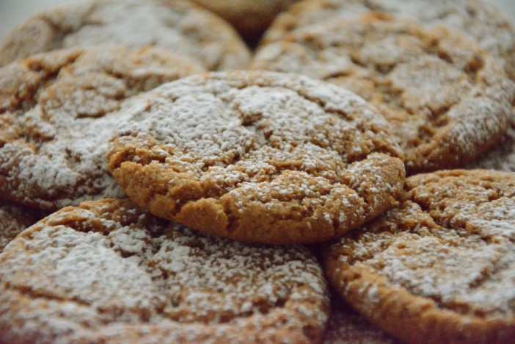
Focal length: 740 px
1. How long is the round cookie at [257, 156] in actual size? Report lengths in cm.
approximately 7 cm
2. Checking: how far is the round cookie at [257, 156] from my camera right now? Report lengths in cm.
approximately 17 cm
